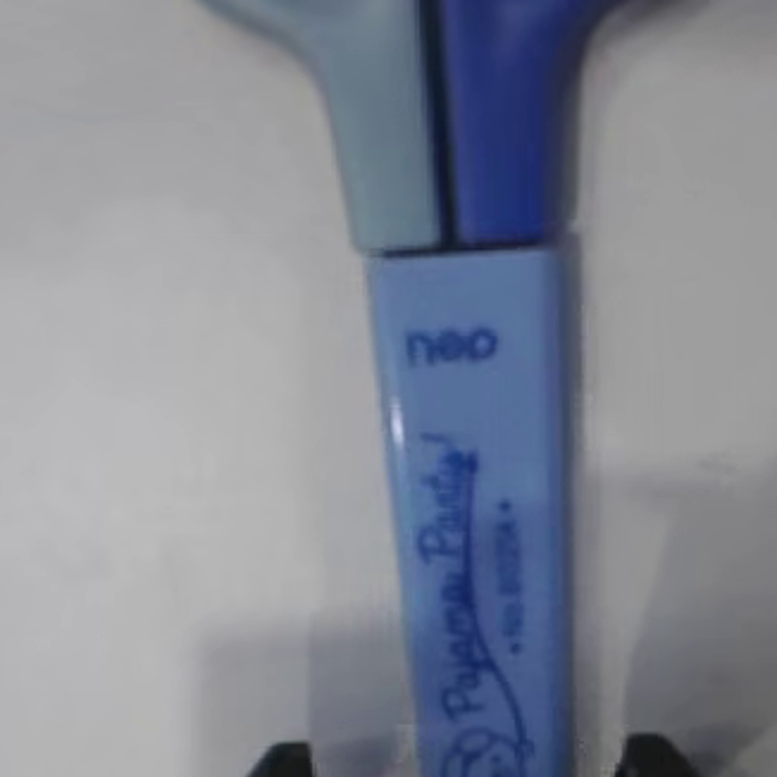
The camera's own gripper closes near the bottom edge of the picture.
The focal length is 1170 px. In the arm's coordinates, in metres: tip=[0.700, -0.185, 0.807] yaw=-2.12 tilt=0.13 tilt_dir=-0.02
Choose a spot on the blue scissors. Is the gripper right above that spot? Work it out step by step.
Blue scissors: at (473, 597)
Where the gripper would land: (461, 768)
Error right in the image: about 0.001 m
Error up in the image: about 0.019 m
Image right, in the arm's axes = (cos(yaw), sin(yaw)) = (cos(-2.12), sin(-2.12)) = (-0.522, -0.853)
Image up, in the arm's axes = (-sin(yaw), cos(yaw)) = (0.853, -0.522)
Move = error right * image right + error up * image up = 0.001 * (-0.522, -0.853) + 0.019 * (0.853, -0.522) = (0.016, -0.011) m
New position = tip + move = (0.700, -0.185) + (0.016, -0.011) = (0.716, -0.196) m
Distance to move = sqrt(0.016^2 + (-0.011)^2) = 0.019 m
Lined up (within 0.02 m)? 0.019 < 0.02, so yes
